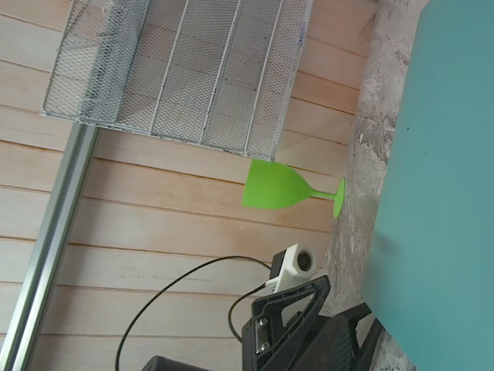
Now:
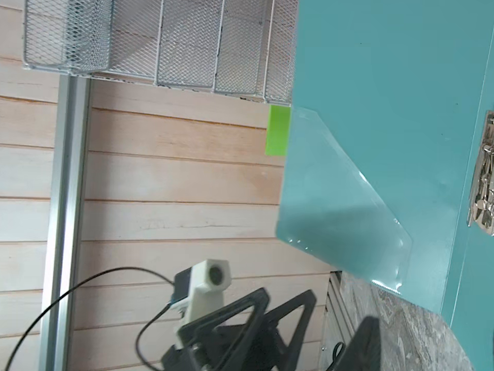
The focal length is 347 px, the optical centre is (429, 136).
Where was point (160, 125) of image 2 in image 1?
[151, 176]
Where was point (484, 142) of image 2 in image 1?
moved
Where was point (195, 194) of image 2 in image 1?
[173, 245]
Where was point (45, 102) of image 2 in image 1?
[53, 150]
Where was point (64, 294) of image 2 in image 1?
[25, 341]
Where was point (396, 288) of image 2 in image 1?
hidden
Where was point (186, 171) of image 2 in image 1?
[168, 222]
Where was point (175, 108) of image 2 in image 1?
[168, 162]
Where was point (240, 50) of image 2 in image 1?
[230, 110]
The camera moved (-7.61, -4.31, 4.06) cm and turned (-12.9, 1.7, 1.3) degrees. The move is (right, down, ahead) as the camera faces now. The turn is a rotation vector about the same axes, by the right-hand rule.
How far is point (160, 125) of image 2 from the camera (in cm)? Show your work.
Match in image 1: (151, 176)
Lens distortion: small
Without the rotation = (151, 176) rotated by (12.9, -1.7, -1.3) degrees = (135, 104)
Parallax in x = 135 − 160 = -25 px
Pixels from centre = 135 − 429 = -294 px
Depth = (focal length × move right − pixels from centre × move ahead) ÷ parallax = (347 × (-7.61) − (-294) × 4.06) ÷ (-25) = (-2640.67 − (-1193.64)) ÷ (-25) = -1447.03 ÷ (-25) = 57.9 cm
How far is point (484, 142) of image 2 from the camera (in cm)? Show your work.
Match in image 1: it moved, so can't triangulate
Depth ≈ 31.6 cm
